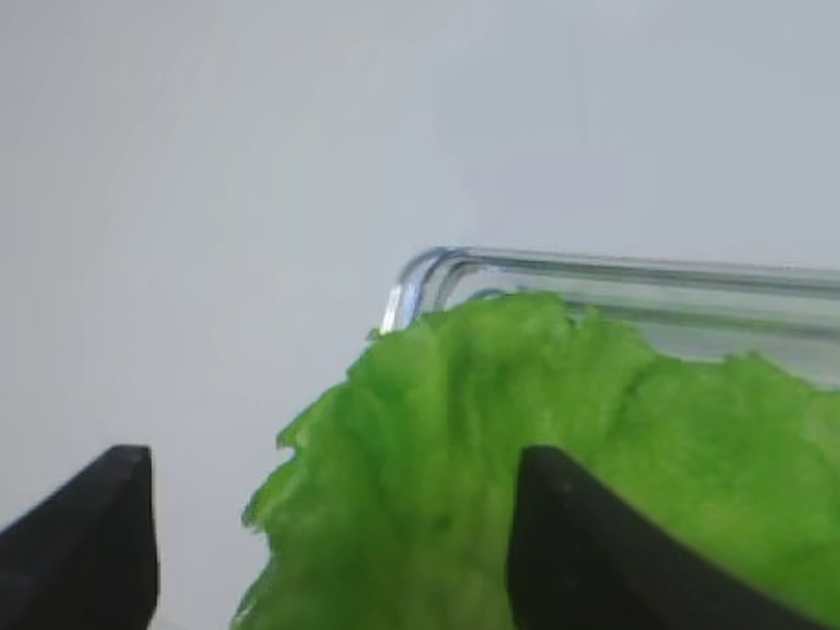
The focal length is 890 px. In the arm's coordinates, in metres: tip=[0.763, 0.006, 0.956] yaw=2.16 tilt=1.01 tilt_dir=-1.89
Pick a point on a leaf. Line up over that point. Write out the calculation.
Leaf: pixel (455, 486)
Spot straight below the gripper: (689, 575)
Offset right in the picture ≈ -0.009 m
Offset up in the picture ≈ 0.011 m
Picture right, in the arm's axes = (cos(yaw), sin(yaw)) = (cos(2.16), sin(2.16)) = (-0.556, 0.831)
Picture up, in the arm's axes = (-sin(yaw), cos(yaw)) = (-0.831, -0.556)
Move = offset right × picture right + offset up × picture up = -0.009 × (-0.556, 0.831) + 0.011 × (-0.831, -0.556) = (-0.004, -0.014) m
Goal = tip + move = (0.763, 0.006) + (-0.004, -0.014) = (0.759, -0.008) m
Length of the move = √((-0.004)² + (-0.014)²) = 0.015 m
Already lined up (within 0.02 m)? 0.015 < 0.02, so yes
